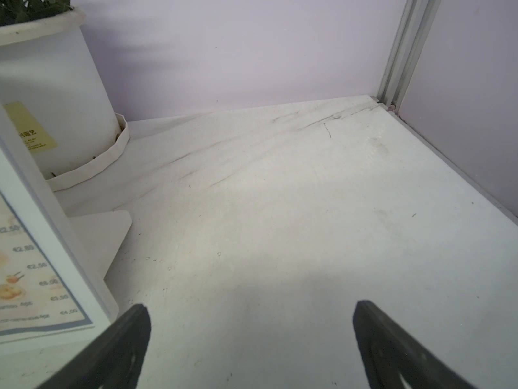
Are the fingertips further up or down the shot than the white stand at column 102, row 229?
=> down
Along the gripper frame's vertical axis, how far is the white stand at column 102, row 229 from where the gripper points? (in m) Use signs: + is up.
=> -0.037
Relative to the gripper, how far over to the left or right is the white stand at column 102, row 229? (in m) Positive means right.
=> -0.143
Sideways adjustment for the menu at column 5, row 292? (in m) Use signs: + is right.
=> -0.141
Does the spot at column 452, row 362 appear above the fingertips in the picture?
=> no
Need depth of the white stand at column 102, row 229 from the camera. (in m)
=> 0.211
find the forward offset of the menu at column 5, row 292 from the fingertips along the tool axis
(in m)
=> 0.024
